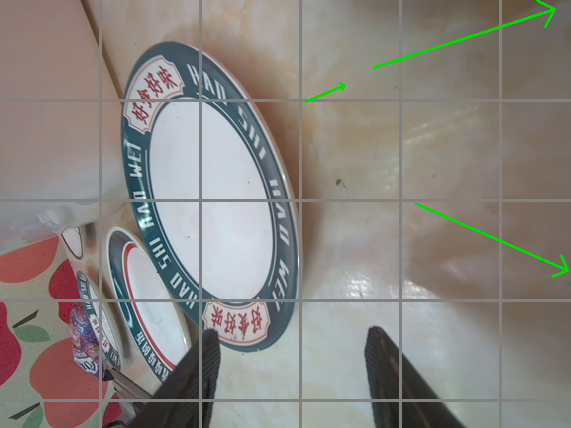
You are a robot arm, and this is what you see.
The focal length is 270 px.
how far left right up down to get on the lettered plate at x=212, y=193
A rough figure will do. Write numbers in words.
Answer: five centimetres left, one centimetre up
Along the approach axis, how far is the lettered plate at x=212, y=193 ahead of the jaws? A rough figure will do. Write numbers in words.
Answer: nine centimetres
